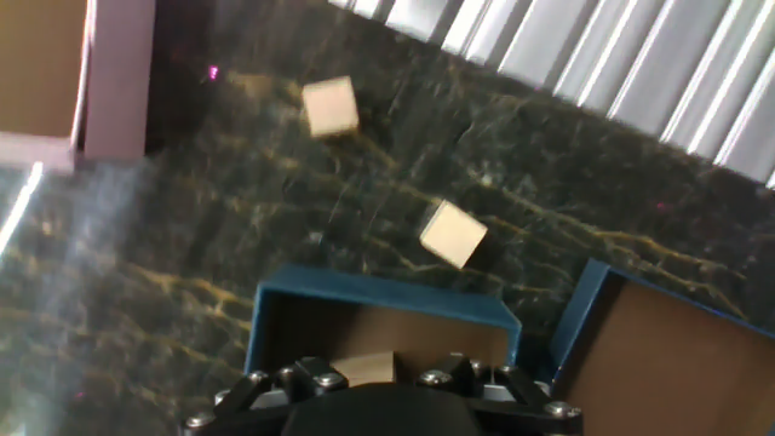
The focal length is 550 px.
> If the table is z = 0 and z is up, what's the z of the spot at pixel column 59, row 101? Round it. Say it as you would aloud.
eight centimetres
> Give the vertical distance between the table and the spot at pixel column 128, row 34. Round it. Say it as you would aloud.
three centimetres
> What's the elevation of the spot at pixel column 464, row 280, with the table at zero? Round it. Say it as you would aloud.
zero centimetres
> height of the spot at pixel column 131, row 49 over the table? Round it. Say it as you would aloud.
three centimetres
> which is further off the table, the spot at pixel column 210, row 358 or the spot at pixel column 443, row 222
the spot at pixel column 443, row 222
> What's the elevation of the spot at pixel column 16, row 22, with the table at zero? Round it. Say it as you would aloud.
seven centimetres
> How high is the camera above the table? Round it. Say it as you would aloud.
thirty-six centimetres
